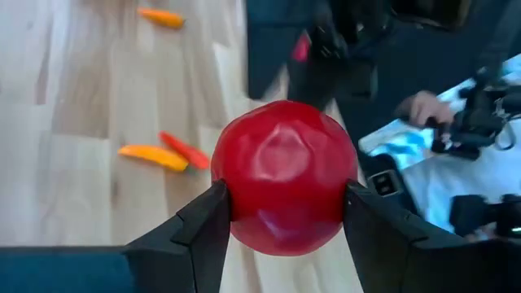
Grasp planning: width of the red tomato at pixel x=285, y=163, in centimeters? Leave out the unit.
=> 5.3
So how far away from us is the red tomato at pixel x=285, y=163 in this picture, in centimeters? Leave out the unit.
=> 9.4
